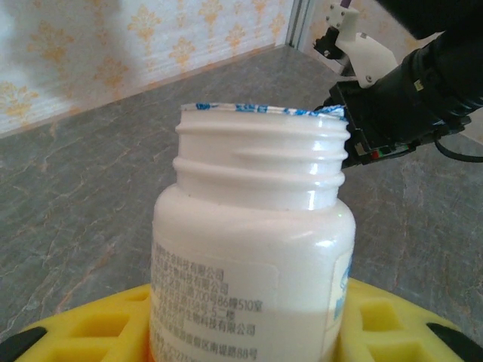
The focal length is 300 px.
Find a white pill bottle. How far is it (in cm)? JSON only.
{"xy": [256, 250], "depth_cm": 5.2}
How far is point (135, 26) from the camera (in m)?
0.46
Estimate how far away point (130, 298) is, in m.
0.08
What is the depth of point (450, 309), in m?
0.30
